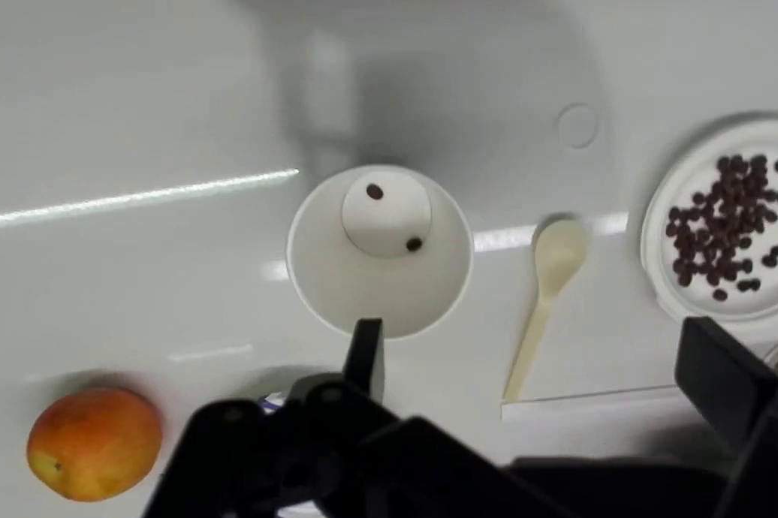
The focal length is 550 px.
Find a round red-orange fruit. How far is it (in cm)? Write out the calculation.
Position in the image: (95, 444)
Endpoints: (94, 388), (94, 501)
Size in pixels = 501 - 388 = 113 px
True size ≈ 7.4 cm
Distance = focal length * true size / size in pixels = 550 * 7.4 / 113 = 36.0 cm
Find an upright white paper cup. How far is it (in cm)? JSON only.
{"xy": [396, 293], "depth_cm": 32.3}
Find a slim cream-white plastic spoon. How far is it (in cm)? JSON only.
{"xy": [548, 290], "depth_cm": 38.9}
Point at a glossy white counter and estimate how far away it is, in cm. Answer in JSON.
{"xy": [193, 293], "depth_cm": 38.2}
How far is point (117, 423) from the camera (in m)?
0.370
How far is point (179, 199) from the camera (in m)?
0.361
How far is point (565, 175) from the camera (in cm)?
36.5
